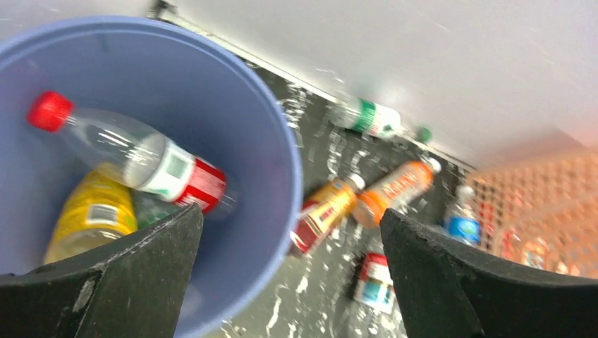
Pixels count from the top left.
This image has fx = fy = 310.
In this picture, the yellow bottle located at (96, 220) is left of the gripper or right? left
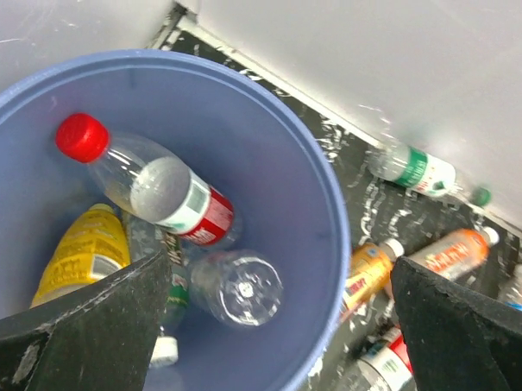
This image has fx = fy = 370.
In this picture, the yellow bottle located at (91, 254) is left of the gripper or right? left
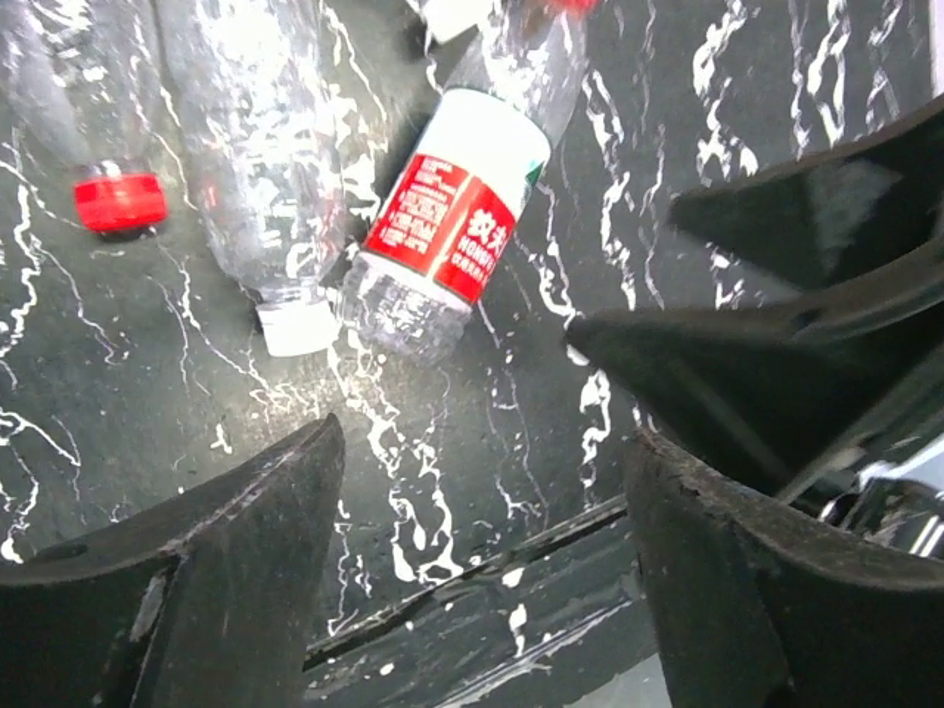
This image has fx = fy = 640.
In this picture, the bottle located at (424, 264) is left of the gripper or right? left
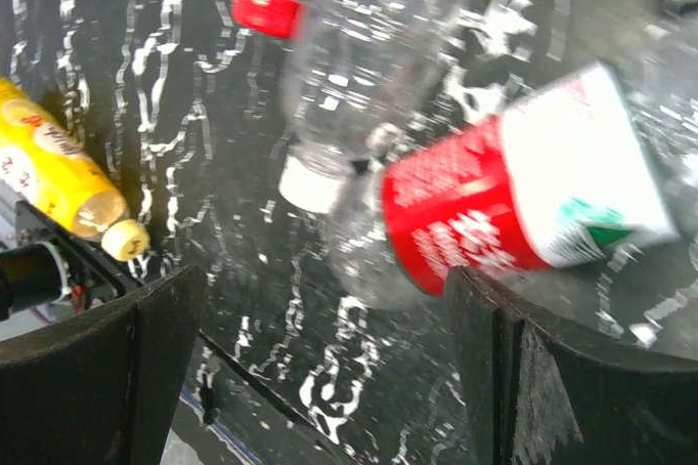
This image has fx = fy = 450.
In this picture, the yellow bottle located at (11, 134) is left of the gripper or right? left
